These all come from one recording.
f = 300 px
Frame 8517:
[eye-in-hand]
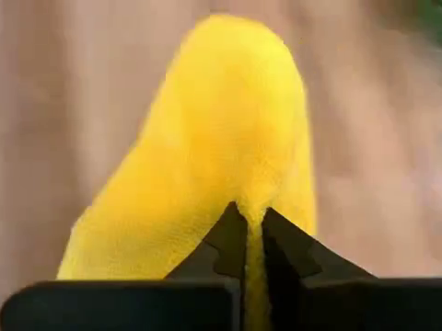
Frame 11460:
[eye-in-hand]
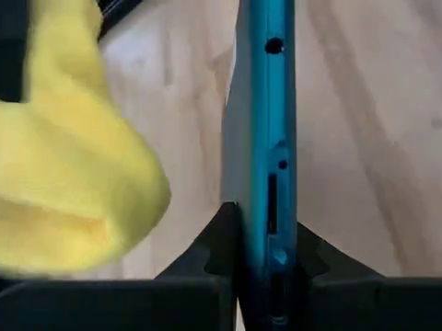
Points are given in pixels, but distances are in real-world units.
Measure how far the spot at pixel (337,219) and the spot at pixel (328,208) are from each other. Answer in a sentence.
The Euclidean distance from the spot at pixel (337,219) to the spot at pixel (328,208) measures 0.9 cm.

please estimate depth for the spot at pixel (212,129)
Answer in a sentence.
The camera's distance to the spot at pixel (212,129) comes out to 27.3 cm.

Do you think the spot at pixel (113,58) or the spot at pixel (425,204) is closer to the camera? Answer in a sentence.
Out of the spot at pixel (113,58) and the spot at pixel (425,204), closest to the camera is the spot at pixel (425,204).

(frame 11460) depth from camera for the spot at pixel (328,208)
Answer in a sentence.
The z-distance from the camera to the spot at pixel (328,208) is 19.2 cm.

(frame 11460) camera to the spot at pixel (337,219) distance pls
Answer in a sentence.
The camera is separated from the spot at pixel (337,219) by 18.7 cm.

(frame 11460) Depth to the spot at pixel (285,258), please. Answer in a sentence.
Along the camera's viewing axis, the spot at pixel (285,258) is 6.5 cm out.

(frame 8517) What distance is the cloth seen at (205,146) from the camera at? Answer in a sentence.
The image puts the cloth seen at (205,146) at a depth of 12.9 cm.

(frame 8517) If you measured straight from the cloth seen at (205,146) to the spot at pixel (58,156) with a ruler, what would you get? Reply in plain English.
Straight-line distance, the cloth seen at (205,146) to the spot at pixel (58,156): 6.1 cm.

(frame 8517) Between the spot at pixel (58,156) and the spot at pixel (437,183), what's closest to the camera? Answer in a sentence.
Between the spot at pixel (58,156) and the spot at pixel (437,183), the one closer to the camera is the spot at pixel (58,156).

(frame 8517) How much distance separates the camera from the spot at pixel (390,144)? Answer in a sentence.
Judging by eye, the spot at pixel (390,144) is 18.8 cm from the camera.

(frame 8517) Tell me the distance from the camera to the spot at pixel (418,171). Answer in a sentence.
Judging by eye, the spot at pixel (418,171) is 19.1 cm from the camera.

